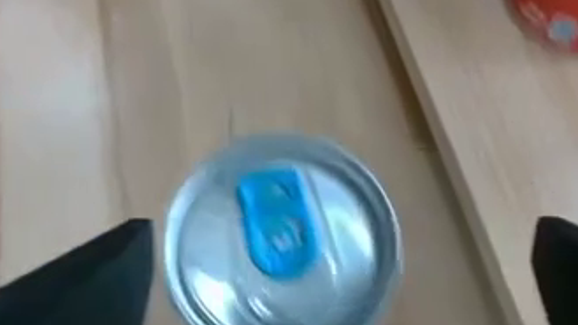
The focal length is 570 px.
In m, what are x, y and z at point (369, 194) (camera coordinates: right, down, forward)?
(0.018, 0.007, 0.129)

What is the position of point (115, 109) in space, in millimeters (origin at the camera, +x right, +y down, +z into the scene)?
(-85, -26, 282)

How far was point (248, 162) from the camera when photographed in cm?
12.9

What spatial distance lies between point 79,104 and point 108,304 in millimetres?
215

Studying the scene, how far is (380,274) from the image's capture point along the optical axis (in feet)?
0.405

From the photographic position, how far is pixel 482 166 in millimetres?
236

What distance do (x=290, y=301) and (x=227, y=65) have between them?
19.7 cm

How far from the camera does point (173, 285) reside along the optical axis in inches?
4.68

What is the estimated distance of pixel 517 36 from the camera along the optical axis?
0.864 feet

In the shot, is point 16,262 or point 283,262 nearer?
point 283,262

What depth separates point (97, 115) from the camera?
28.0cm

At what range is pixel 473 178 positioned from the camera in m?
0.233

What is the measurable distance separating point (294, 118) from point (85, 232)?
112 mm

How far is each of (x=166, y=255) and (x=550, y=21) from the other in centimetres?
20.3

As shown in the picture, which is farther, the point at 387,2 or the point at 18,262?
the point at 387,2

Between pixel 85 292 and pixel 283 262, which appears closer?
pixel 85 292

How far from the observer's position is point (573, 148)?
24.1 cm
